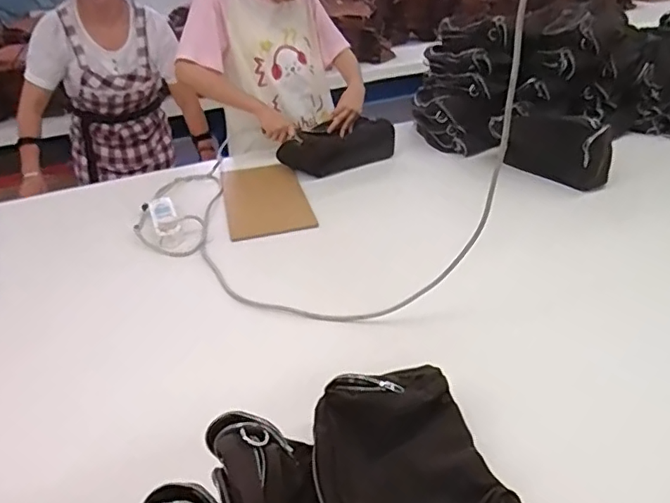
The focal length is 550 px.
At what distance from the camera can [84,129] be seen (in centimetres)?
196.6

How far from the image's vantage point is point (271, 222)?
1.20 meters

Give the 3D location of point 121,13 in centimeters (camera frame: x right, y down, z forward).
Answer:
(-67.1, -74.6, 172.0)

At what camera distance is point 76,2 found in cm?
169.1

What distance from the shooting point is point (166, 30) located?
1.76 metres

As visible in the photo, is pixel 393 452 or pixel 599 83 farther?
pixel 599 83

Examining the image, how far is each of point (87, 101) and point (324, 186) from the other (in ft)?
3.31

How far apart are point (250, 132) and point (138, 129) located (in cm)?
59.2

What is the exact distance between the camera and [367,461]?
600 millimetres

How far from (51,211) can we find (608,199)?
4.268 feet

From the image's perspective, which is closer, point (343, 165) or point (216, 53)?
point (343, 165)

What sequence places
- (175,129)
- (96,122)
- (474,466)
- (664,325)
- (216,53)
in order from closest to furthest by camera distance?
(474,466) → (664,325) → (216,53) → (96,122) → (175,129)

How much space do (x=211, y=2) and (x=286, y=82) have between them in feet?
0.96

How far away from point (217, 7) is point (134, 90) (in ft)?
1.59

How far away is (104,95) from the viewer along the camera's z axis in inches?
72.14

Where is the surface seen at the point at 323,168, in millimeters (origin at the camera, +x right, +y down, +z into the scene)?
(-30, -216, 1434)

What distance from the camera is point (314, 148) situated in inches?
56.57

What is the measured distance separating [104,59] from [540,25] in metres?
1.34

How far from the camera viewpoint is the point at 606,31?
1447mm

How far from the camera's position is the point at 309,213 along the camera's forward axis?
48.01 inches

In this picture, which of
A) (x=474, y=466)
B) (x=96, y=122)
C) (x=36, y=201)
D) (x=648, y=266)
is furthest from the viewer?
(x=96, y=122)

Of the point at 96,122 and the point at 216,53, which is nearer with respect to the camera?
the point at 216,53

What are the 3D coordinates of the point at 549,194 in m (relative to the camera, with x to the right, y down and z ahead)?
(0.468, -0.124, 1.197)
